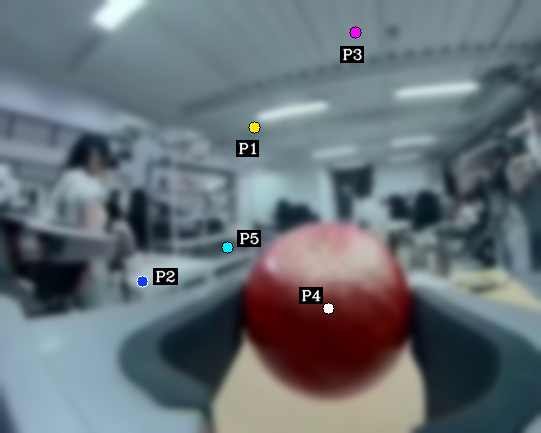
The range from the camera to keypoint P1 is 443 cm.
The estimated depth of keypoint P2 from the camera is 114 cm.
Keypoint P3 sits 166 cm from the camera.
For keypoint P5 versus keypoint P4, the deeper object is keypoint P5.
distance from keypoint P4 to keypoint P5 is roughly 489 cm
